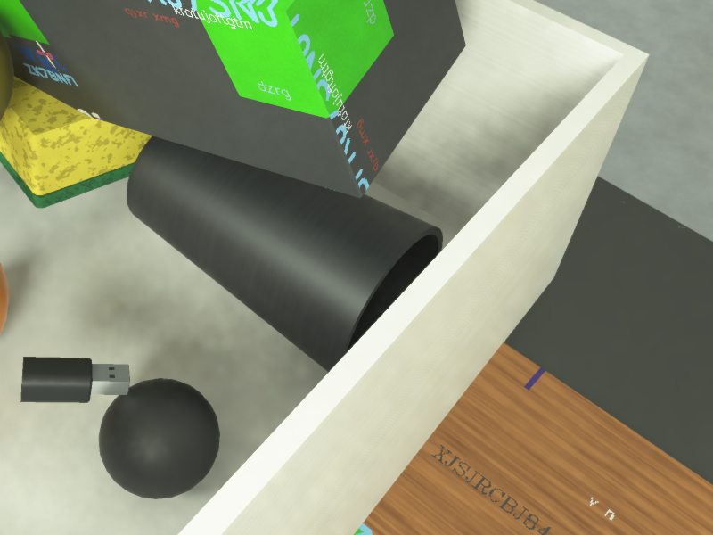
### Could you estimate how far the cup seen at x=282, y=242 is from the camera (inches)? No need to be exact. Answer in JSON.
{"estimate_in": 13}

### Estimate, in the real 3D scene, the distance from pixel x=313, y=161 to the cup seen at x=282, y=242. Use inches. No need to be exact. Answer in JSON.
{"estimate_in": 2}

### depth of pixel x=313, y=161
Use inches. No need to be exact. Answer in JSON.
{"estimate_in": 11}

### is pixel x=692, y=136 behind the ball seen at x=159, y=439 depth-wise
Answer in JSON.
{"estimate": true}

